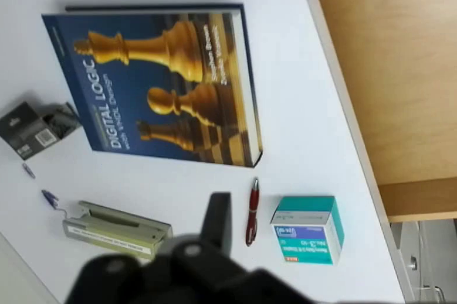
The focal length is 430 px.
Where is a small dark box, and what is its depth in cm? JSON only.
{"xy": [27, 130], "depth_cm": 63.4}
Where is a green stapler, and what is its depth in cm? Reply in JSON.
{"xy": [118, 233], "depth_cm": 69.1}
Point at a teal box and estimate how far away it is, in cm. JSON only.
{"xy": [306, 229], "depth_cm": 53.7}
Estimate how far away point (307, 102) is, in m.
0.504
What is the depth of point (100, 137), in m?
0.593
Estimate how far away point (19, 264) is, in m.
0.848
